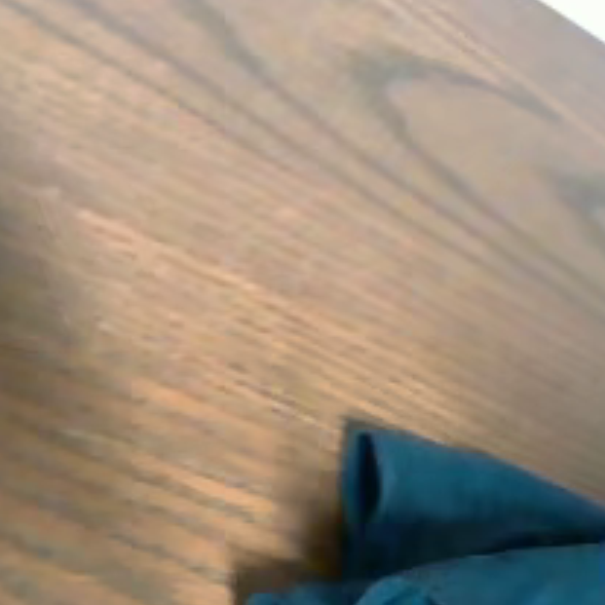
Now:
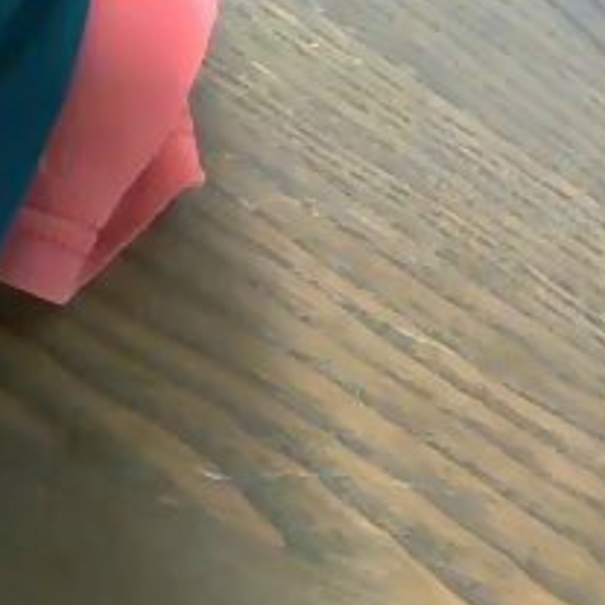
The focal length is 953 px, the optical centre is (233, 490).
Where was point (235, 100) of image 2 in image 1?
out of view
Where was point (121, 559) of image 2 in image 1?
out of view
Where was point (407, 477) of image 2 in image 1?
[93, 571]
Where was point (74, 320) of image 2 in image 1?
out of view
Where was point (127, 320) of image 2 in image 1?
out of view
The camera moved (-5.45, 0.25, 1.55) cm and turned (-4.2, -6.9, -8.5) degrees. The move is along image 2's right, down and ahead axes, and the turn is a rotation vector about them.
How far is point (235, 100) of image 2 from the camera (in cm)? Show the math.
Same point in image 1: out of view, so can't triangulate
Estimated depth ≈ 24.7 cm
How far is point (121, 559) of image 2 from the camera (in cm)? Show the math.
Same point in image 1: out of view, so can't triangulate
Estimated depth ≈ 21.9 cm
